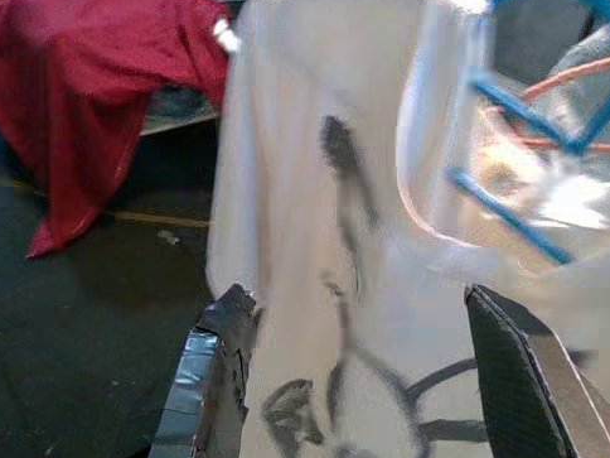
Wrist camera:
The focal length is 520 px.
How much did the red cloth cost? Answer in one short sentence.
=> The photo can't show what the red cloth cost.
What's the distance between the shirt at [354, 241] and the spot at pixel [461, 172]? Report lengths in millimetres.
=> The real-world distance between the shirt at [354, 241] and the spot at pixel [461, 172] is approximately 90 mm.
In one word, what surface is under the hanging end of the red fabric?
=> Floor
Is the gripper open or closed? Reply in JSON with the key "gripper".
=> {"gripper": "open"}
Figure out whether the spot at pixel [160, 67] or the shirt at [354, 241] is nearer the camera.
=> In the comparison between the shirt at [354, 241] and the spot at pixel [160, 67], the closer to the camera is the shirt at [354, 241].
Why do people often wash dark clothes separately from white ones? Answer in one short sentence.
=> Dye from the dark clothes can run and stain the white ones.
